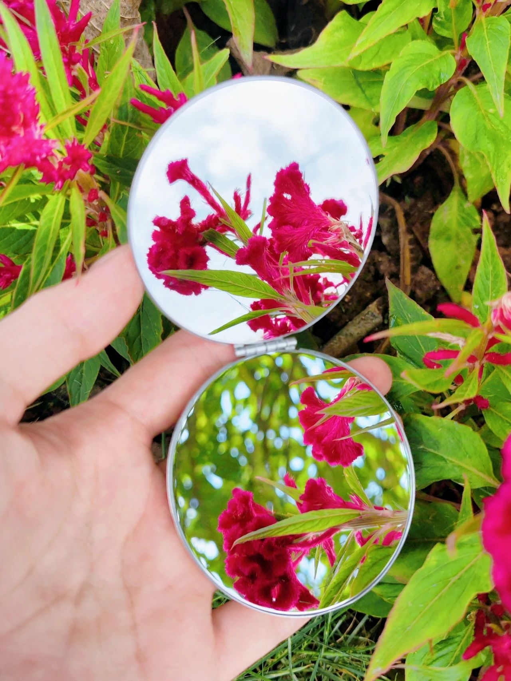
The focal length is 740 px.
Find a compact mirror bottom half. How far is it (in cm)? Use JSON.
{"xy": [290, 484], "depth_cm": 18.7}
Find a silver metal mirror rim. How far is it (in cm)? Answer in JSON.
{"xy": [185, 541], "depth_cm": 18.6}
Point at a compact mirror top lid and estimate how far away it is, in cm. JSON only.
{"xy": [232, 221], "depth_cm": 17.8}
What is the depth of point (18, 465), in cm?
16.4
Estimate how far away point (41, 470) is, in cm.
16.9
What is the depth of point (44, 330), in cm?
16.7
